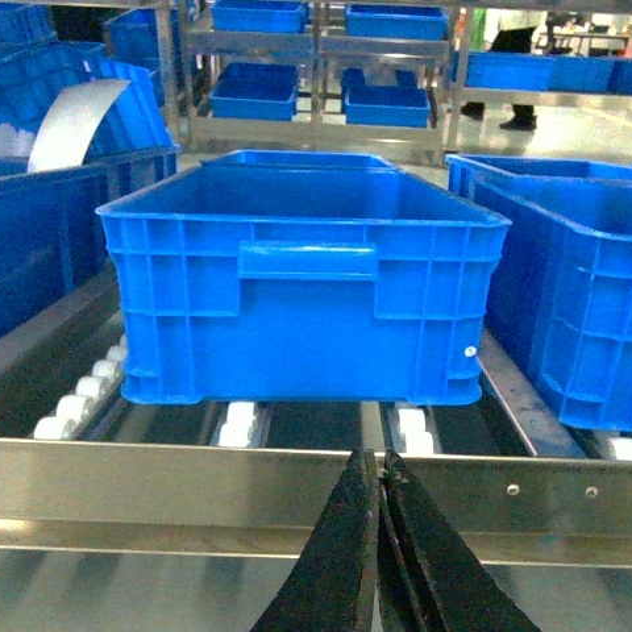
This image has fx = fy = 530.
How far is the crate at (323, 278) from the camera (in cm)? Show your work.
Physical size ≈ 29.2 cm
Opposite edges: (117, 278), (490, 278)
Size in pixels = 490 - 117 = 373 px
Depth = focal length * physical size / size in pixels = 530 * 29.2 / 373 = 41.5 cm
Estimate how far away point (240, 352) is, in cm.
43.7
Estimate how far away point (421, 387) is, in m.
0.459
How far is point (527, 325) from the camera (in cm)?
50.6
